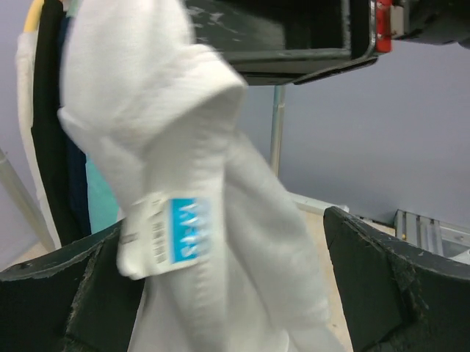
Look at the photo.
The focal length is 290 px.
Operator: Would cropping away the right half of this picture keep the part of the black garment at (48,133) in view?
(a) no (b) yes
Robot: b
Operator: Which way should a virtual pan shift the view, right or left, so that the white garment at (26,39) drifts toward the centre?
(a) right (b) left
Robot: b
